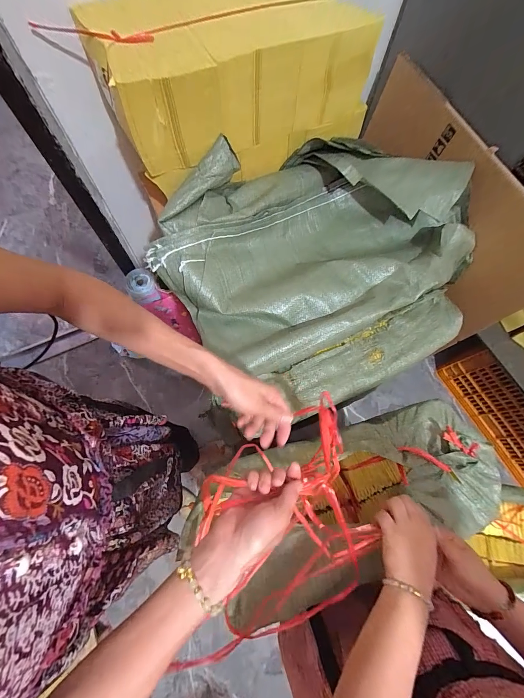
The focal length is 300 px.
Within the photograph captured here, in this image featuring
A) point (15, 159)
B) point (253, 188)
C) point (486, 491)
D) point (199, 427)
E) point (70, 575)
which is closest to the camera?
point (70, 575)

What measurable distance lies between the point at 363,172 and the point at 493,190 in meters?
0.335

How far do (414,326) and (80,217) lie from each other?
67.29 inches

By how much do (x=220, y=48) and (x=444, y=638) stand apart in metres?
1.042

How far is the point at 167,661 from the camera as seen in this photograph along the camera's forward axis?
0.895ft

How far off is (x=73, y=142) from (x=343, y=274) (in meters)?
0.689

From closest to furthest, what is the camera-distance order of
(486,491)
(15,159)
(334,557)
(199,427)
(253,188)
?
(334,557) < (486,491) < (253,188) < (199,427) < (15,159)

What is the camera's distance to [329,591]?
1.471 feet

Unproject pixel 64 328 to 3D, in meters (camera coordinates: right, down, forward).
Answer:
(-0.970, -0.101, 1.464)

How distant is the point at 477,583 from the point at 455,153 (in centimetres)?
87.4

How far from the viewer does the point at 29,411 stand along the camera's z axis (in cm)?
25.8

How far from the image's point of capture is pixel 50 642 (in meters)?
0.230

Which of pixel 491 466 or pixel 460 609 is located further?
pixel 491 466

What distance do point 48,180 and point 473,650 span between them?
2.386 m

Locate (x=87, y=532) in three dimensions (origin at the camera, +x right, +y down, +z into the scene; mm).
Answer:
(-158, 167, 271)

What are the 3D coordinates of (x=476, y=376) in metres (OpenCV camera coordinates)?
(0.883, 0.113, 1.230)

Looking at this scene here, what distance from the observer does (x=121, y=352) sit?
55.34 inches

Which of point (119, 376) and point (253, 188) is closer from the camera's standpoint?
point (253, 188)

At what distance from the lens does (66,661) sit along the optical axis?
10.52 inches

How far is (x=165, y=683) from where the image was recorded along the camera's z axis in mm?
1023

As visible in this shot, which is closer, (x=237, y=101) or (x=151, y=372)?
(x=237, y=101)

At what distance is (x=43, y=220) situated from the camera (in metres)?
1.692

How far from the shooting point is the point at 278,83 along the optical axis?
49.8cm
